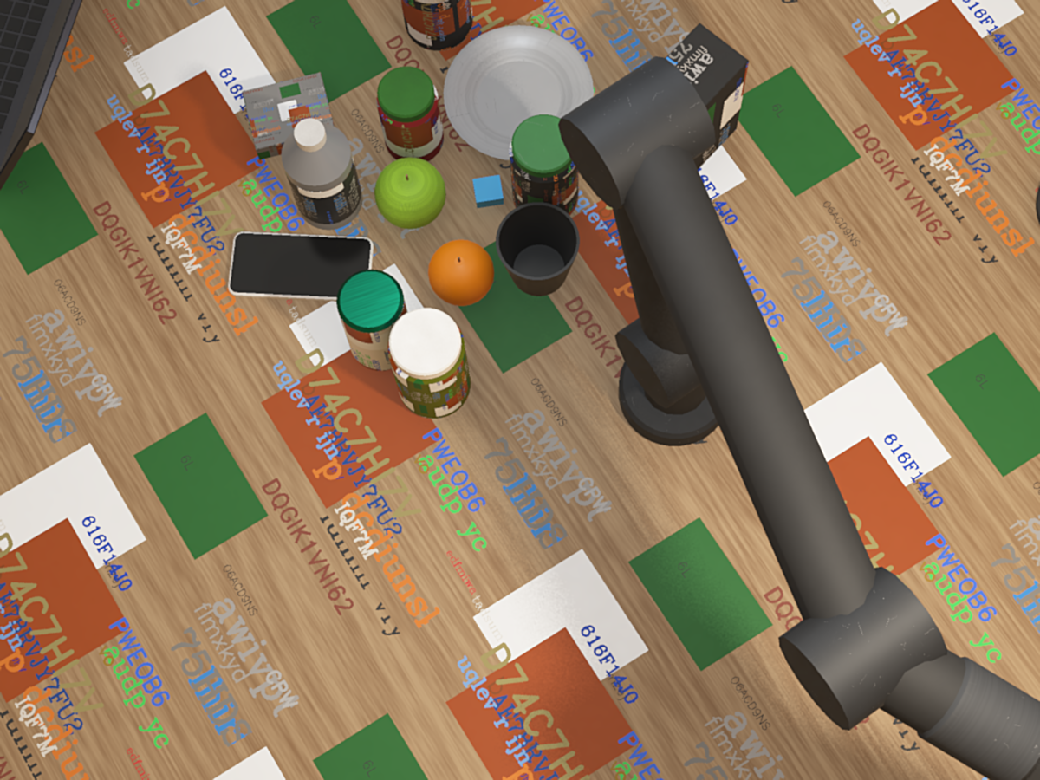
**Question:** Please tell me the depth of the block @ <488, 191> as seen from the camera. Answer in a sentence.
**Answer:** It's about 1.97m away.

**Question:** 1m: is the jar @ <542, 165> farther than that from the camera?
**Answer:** Yes

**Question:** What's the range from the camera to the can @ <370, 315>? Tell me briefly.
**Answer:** Roughly 1.82m from the viewpoint.

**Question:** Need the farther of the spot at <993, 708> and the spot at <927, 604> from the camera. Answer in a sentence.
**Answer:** The spot at <927, 604> is deeper.

